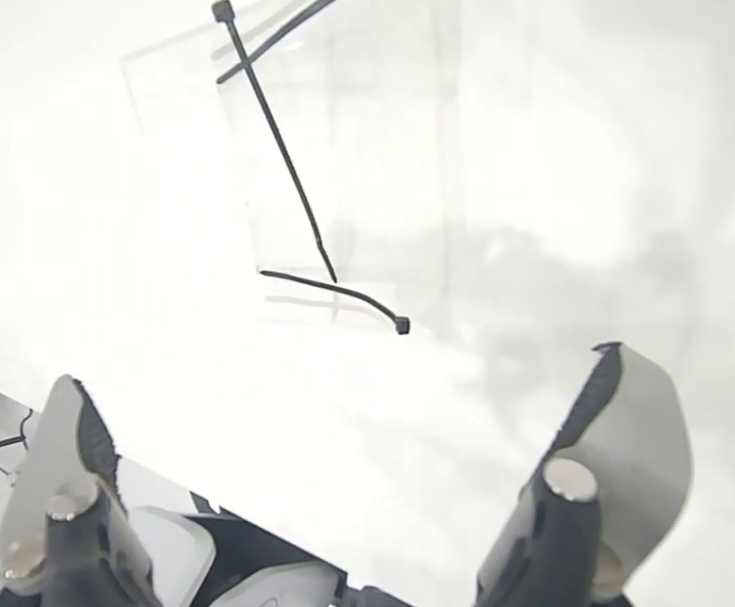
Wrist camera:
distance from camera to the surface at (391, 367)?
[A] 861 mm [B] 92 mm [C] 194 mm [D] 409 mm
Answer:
C
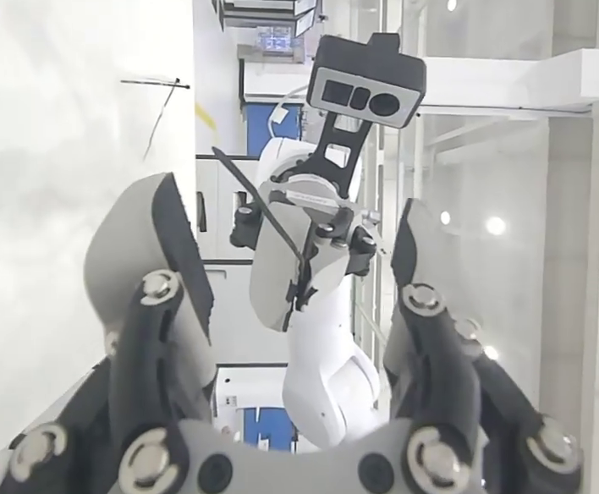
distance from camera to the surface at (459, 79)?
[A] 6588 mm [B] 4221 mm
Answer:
B
